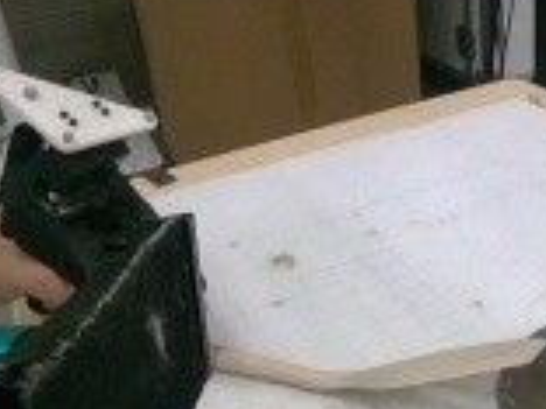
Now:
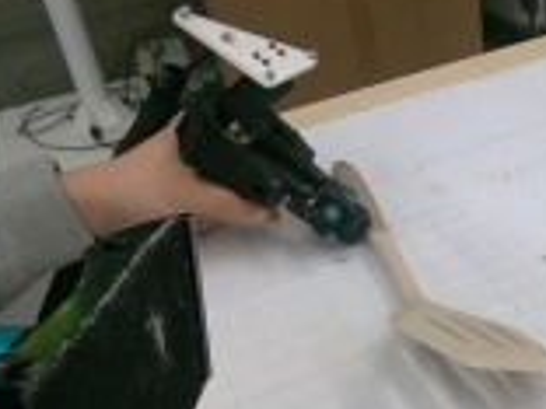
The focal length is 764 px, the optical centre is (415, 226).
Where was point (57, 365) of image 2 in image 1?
on the gripper
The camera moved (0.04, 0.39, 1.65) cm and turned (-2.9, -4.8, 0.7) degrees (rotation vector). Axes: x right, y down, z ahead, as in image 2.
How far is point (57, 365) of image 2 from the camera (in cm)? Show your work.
Match in image 1: it moves with the camera, so can't triangulate
Depth by eye: about 6.5 cm
